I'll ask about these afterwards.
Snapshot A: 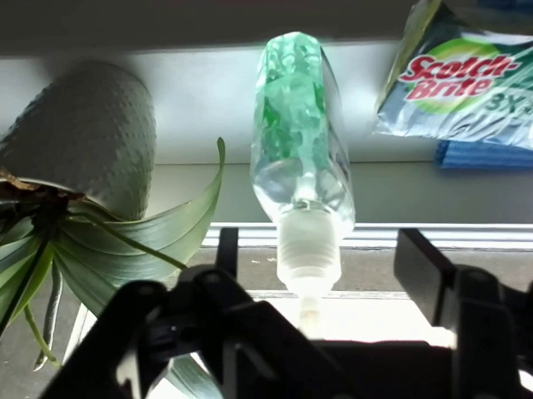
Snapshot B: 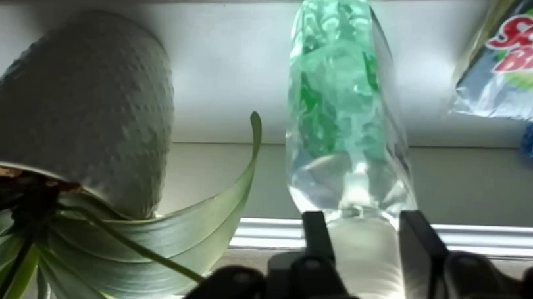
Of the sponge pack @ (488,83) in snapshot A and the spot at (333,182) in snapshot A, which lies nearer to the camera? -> spot at (333,182) in snapshot A
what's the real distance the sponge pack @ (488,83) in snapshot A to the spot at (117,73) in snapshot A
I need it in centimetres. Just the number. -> 21
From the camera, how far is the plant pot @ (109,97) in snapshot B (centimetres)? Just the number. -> 20
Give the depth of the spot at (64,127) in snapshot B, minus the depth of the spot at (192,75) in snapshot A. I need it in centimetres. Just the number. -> -7
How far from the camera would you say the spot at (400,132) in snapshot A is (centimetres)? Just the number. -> 25
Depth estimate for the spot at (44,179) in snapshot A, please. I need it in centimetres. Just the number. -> 17
